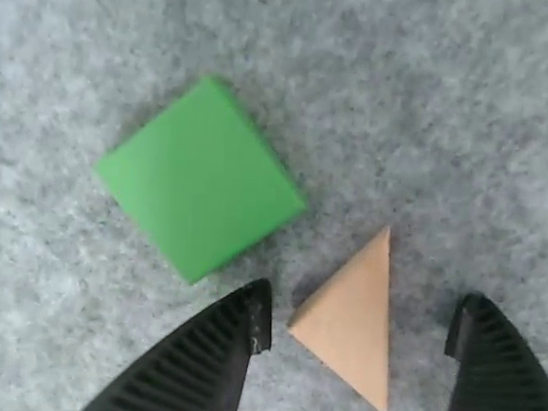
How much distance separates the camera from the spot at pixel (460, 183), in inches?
4.2 inches
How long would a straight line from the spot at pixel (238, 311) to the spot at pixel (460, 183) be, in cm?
6.1 centimetres
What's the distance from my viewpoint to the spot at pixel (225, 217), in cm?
11.0 centimetres
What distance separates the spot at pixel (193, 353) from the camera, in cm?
9.6 centimetres
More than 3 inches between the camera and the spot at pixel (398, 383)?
yes
